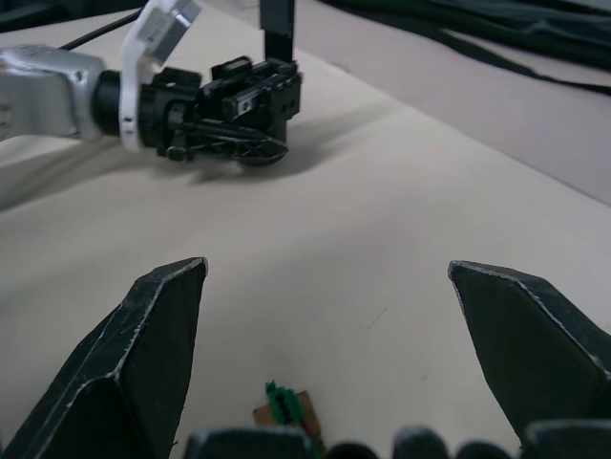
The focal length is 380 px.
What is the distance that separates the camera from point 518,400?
0.08 metres

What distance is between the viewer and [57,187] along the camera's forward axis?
0.934ft

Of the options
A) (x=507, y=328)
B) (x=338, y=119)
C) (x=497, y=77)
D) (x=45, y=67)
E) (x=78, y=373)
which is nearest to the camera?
(x=78, y=373)

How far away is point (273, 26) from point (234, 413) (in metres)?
0.25

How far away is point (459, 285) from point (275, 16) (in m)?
0.24

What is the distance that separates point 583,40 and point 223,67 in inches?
17.41

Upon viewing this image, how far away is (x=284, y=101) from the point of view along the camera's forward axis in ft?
0.89

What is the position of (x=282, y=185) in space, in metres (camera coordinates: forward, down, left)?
(0.289, -0.032, 0.020)

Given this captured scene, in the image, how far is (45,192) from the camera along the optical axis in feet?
0.92

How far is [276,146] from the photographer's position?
27.8 centimetres

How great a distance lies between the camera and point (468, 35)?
1.693 ft

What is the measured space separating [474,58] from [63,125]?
1.502 ft

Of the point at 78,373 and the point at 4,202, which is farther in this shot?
the point at 4,202

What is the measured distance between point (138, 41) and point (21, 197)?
0.483ft

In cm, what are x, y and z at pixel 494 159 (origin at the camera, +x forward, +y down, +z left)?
(32.0, -5.8, -15.9)

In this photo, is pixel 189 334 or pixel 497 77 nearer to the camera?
pixel 189 334

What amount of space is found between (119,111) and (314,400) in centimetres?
22.6

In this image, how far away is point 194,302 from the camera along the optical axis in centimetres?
9.3

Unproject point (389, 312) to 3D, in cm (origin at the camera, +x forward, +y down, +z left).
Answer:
(20.9, 4.7, -4.6)

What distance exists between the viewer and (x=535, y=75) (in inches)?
17.14

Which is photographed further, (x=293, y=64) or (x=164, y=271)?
(x=293, y=64)

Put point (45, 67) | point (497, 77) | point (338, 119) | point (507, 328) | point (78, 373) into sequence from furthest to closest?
point (497, 77) → point (338, 119) → point (45, 67) → point (507, 328) → point (78, 373)

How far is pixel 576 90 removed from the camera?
1.372ft
